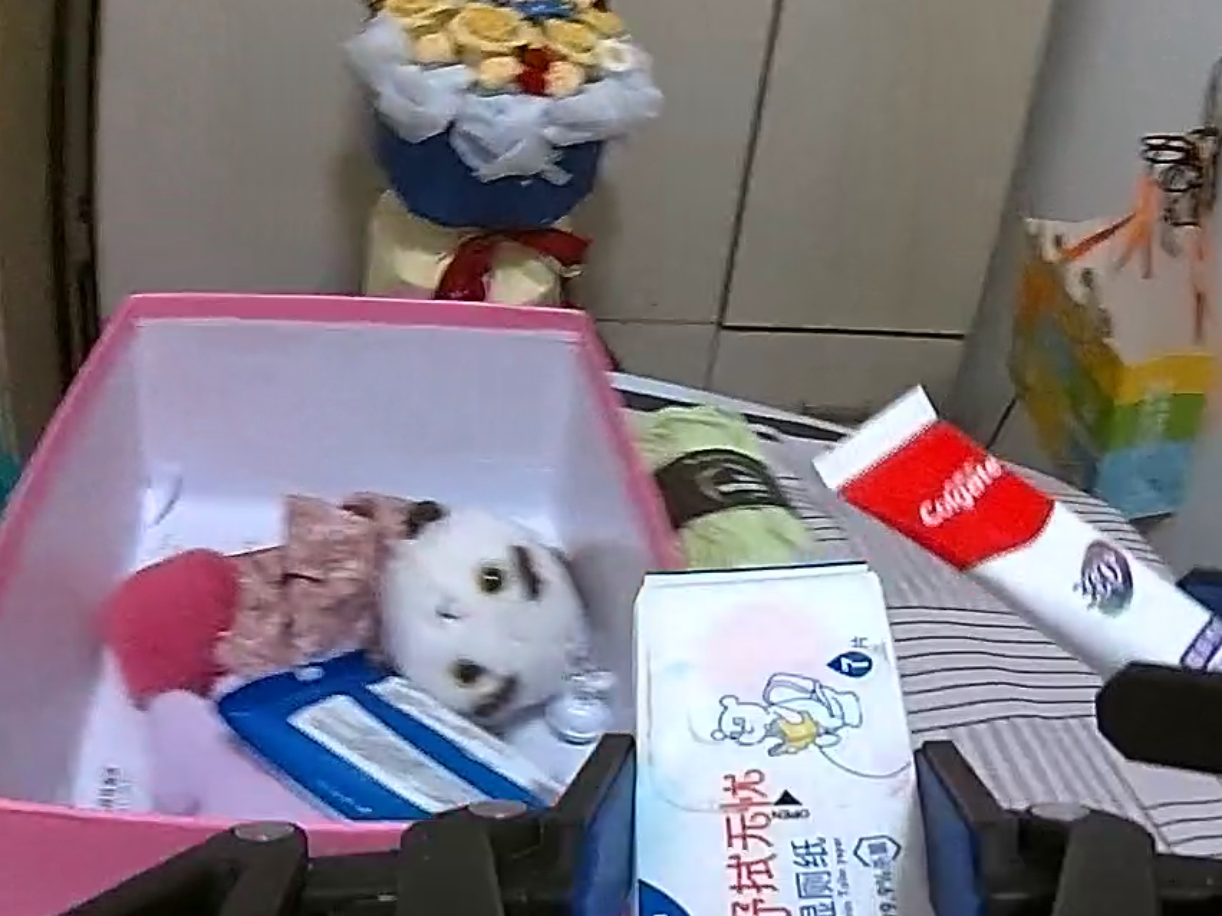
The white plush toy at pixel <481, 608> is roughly 7 cm across.
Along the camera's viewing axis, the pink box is 43 cm out.
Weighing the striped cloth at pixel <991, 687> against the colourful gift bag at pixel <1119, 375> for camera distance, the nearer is the striped cloth.
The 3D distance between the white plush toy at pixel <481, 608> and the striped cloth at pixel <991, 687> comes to 24 cm.
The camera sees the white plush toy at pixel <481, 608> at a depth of 35 cm.
